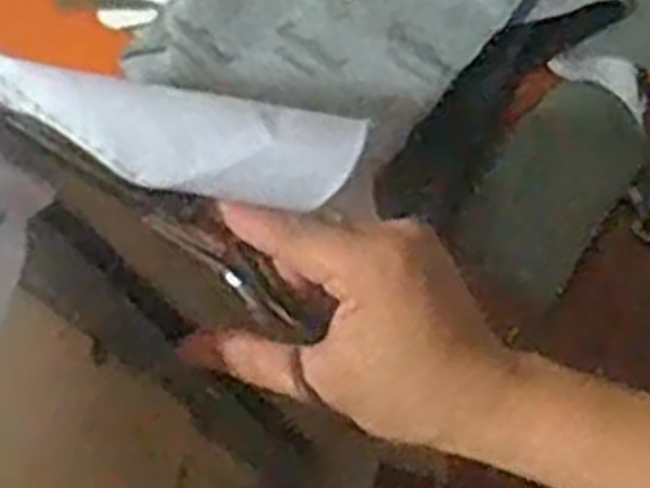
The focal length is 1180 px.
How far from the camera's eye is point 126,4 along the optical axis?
1.061 m

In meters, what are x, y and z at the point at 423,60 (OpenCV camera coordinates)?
(0.078, -0.146, 0.936)

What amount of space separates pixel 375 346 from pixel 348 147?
0.271 ft

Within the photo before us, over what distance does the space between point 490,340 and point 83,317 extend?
0.168 m

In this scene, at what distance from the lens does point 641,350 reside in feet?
2.837

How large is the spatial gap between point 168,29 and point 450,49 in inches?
9.65

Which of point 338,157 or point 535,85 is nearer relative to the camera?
point 338,157

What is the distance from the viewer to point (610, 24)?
941 mm

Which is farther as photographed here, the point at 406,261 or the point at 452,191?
the point at 452,191

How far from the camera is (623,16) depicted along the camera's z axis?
0.941 m

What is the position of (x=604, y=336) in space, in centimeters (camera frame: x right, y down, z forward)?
(21.1, 7.0, 87.1)

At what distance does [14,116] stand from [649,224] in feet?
1.880

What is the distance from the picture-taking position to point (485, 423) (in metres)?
0.494

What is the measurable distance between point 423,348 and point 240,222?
0.090 metres

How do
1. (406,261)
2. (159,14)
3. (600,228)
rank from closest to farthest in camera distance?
(406,261), (600,228), (159,14)

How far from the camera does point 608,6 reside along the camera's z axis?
0.943 m

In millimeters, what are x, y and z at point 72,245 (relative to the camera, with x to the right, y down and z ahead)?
(-97, 1, 489)

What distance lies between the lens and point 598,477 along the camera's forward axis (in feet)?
1.592

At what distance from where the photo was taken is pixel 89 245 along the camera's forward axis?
0.509 m

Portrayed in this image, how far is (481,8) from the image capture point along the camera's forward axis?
940 mm

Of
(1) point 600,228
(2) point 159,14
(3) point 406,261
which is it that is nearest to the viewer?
(3) point 406,261

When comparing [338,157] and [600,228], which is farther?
[600,228]

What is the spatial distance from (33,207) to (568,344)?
1.682ft
